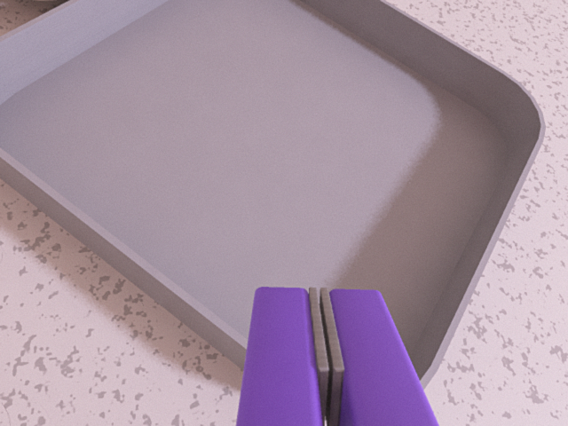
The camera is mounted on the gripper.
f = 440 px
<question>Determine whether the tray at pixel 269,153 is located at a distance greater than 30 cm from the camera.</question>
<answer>No</answer>
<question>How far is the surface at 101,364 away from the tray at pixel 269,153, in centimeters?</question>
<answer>About 13.1 cm</answer>
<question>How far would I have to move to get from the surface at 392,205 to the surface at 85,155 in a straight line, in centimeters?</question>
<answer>About 16.2 cm</answer>
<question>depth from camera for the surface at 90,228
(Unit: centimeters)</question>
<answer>About 17.0 cm</answer>
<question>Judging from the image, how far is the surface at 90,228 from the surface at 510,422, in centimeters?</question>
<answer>About 19.9 cm</answer>
